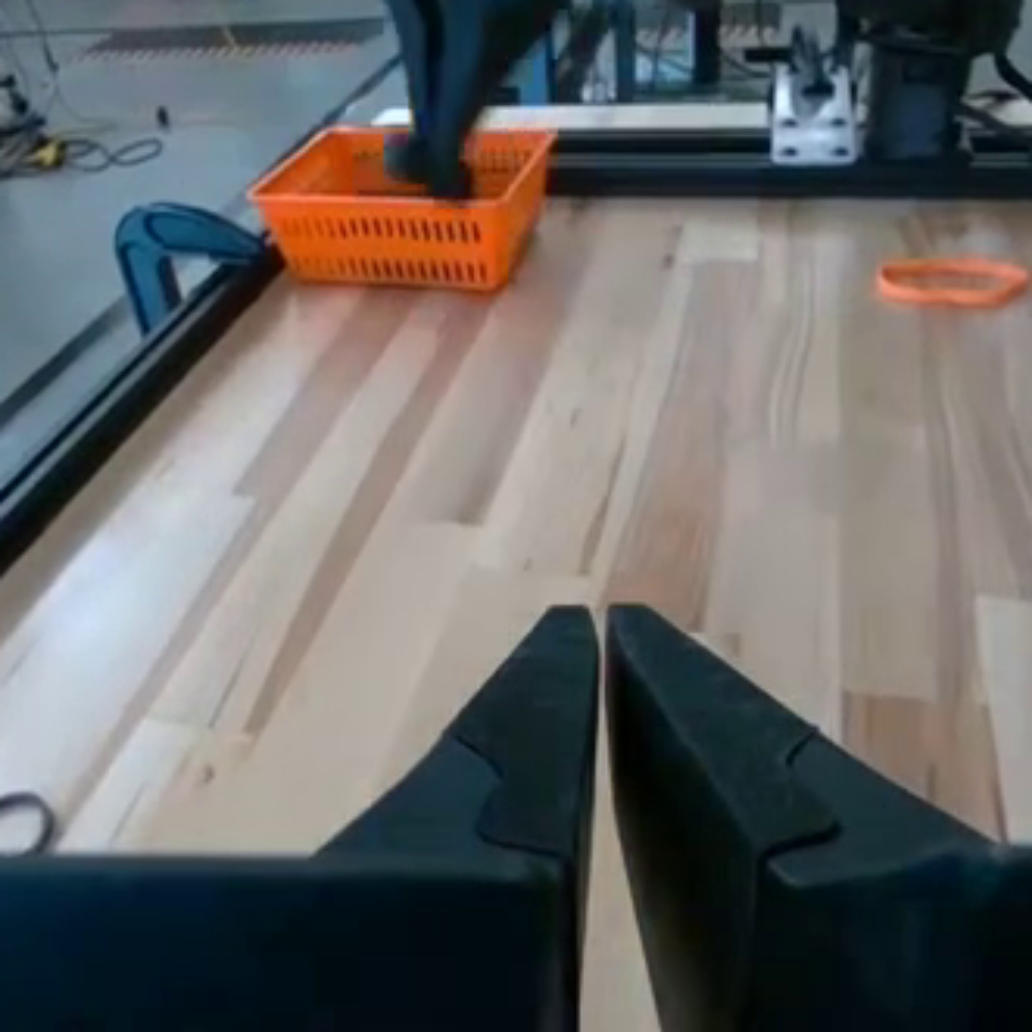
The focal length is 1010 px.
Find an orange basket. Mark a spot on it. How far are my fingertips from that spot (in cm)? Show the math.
Where the fingertips would meet: at (608, 656), depth ≈ 11.0 cm
Orange basket: at (360, 226), depth ≈ 55.0 cm
Forward = object depth - fingertip depth = 55.0 - 11.0 = 44.0 cm
Right of the fingertips ≈ -9.4 cm
Down from the fingertips ≈ -15.7 cm
Distance = √(forward² + right² + down²) = √(44.0² + (-9.4)² + (-15.7)²) = 47.7 cm
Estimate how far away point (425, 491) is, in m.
0.42
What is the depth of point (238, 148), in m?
3.49
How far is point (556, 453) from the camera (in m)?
0.43
